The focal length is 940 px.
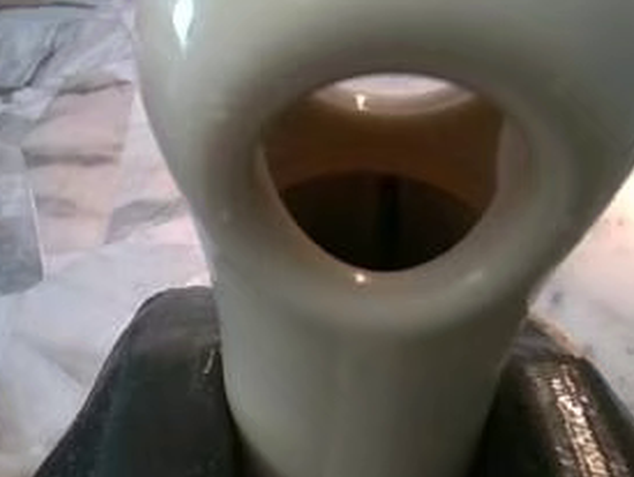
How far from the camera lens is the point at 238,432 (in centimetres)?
7.2

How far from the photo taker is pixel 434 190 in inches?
2.58

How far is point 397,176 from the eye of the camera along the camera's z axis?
66mm

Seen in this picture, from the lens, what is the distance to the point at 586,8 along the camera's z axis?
0.208 ft

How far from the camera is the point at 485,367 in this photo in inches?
2.57

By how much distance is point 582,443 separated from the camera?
7.0cm

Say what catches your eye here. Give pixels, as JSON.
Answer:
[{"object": "broom handle", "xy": [381, 56]}]
